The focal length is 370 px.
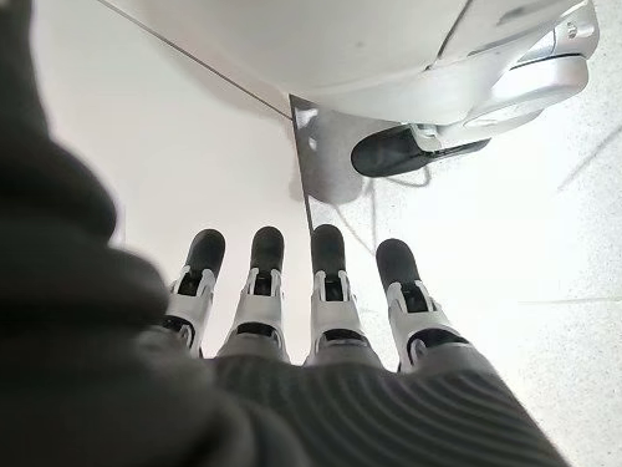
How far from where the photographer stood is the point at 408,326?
0.318 ft

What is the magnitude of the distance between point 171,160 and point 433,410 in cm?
24.3

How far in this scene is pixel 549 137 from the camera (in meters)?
0.51

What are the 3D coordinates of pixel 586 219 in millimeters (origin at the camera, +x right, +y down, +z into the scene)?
(338, -16, 504)

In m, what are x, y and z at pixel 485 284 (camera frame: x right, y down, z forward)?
(0.236, 0.070, 0.540)

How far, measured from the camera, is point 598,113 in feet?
1.63

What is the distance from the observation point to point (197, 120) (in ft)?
0.98

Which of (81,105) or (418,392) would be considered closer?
(418,392)

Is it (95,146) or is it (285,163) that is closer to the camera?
(95,146)

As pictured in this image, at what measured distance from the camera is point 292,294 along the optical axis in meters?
0.46

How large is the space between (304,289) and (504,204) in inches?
11.35

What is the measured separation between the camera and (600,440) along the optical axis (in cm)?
50.4

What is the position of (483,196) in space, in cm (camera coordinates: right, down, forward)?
(23.0, -5.0, 53.6)

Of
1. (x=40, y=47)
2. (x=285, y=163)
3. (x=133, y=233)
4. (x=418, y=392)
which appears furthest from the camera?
(x=285, y=163)

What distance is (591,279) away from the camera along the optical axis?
0.50 metres

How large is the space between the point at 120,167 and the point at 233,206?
0.14 meters

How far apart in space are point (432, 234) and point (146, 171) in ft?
1.41

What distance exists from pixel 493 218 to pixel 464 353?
0.50 m

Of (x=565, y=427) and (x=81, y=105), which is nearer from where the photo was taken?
(x=81, y=105)

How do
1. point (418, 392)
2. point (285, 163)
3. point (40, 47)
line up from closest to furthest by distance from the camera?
point (418, 392)
point (40, 47)
point (285, 163)

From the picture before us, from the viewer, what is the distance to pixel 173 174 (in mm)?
258

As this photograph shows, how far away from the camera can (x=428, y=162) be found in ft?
1.75

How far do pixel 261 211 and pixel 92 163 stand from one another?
8.75 inches
